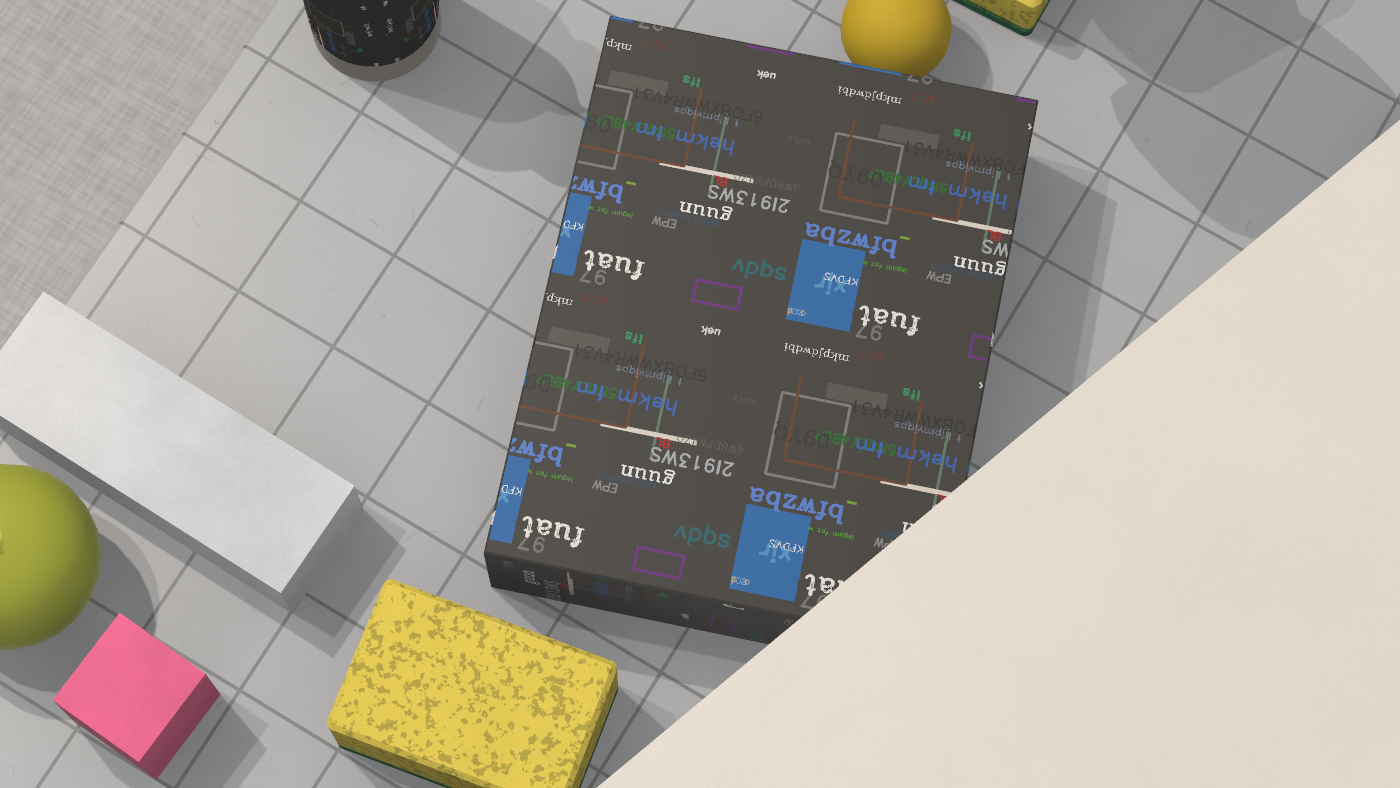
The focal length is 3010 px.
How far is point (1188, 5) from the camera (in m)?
1.191
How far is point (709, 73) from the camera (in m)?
1.121
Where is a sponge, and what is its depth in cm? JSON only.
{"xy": [470, 697], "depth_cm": 106.6}
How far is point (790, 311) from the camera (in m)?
1.095
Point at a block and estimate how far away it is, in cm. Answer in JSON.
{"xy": [171, 453], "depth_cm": 109.8}
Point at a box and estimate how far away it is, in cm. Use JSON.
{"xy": [755, 329], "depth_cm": 109.3}
